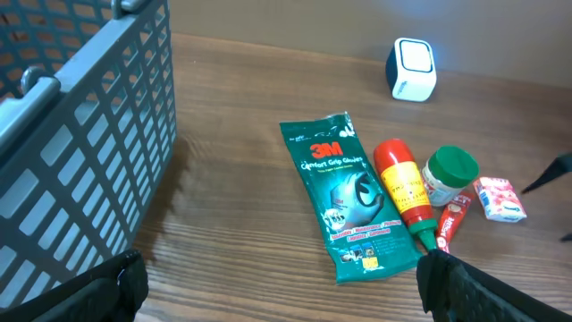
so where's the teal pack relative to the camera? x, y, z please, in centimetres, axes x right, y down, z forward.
(11.3, 11.3, 39.4)
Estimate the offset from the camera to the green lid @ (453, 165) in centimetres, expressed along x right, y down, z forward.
(24.5, 0.6, 42.6)
